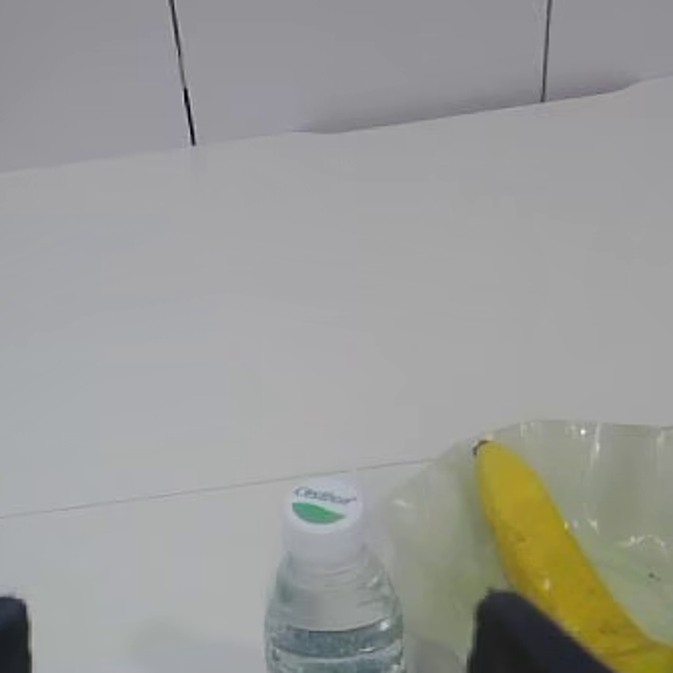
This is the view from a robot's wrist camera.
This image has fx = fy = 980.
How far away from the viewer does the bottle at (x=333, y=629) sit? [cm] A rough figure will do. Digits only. 38
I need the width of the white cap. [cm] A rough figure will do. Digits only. 3
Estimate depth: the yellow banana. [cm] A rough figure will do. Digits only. 51
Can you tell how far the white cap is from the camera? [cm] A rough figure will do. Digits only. 35
